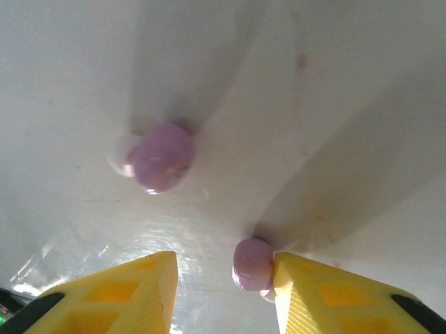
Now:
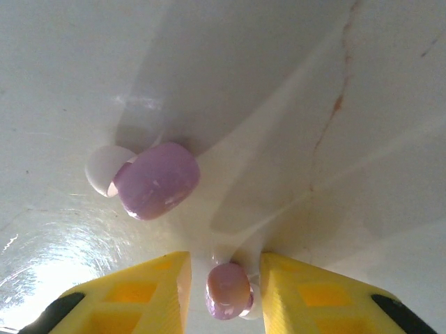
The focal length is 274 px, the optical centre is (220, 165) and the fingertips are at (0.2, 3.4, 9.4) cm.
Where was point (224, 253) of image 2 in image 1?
[247, 228]
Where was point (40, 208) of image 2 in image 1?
[93, 198]
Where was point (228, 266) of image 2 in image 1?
[251, 239]
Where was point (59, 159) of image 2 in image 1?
[96, 154]
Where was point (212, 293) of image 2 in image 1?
[237, 270]
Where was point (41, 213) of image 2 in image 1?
[95, 203]
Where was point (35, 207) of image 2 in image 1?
[90, 197]
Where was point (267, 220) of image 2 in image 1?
[276, 192]
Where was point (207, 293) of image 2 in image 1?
[233, 269]
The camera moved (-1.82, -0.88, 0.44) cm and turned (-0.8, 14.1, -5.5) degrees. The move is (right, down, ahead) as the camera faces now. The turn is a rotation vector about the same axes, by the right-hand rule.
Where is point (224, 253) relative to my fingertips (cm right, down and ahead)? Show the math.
Match in image 1: (247, 228)
Lens distortion: small
Corrected for the turn = (247, 228) rotated by (0.8, -14.1, 5.5) degrees = (173, 224)
Disparity in x = 173 - 224 = -51 px
Pixels from centre = 173 - 220 = -47 px
Depth = (focal length · move right - pixels from centre · move ahead) / disparity = (274 · (-1.82) - (-47) · 0.44) / (-51) = (-498.68 - (-20.68)) / (-51) = -478 / (-51) = 9.4 cm
Right of the camera = (x - centre x) · depth / focal length = (224 - 220) · 9.4 / 274 = 0.1 cm
Down from the camera = (y - centre y) · depth / focal length = (253 - 165) · 9.4 / 274 = 3.0 cm
Offset = (right, down, depth) - fingertips = (0.1, 3.0, 9.4) - (0.2, 3.4, 9.4) = (-0.1, -0.4, 0.0) cm
Between the fingers? yes
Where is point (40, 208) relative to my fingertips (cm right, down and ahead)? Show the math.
Match in image 1: (93, 198)
Lens distortion: small
Corrected for the turn = (93, 198) rotated by (0.8, -14.1, 5.5) degrees = (-4, 181)
Disparity in x = -4 - 40 = -44 px
Pixels from centre = -4 - 220 = -224 px
Depth = (focal length · move right - pixels from centre · move ahead) / disparity = (274 · (-1.82) - (-224) · 0.44) / (-44) = (-498.68 - (-98.56)) / (-44) = -400.12 / (-44) = 9.1 cm
Right of the camera = (x - centre x) · depth / focal length = (40 - 220) · 9.1 / 274 = -6.0 cm
Down from the camera = (y - centre y) · depth / focal length = (208 - 165) · 9.1 / 274 = 1.4 cm
Offset = (right, down, depth) - fingertips = (-6.0, 1.4, 9.1) - (0.2, 3.4, 9.4) = (-6.2, -2.0, -0.3) cm
Between the fingers? no
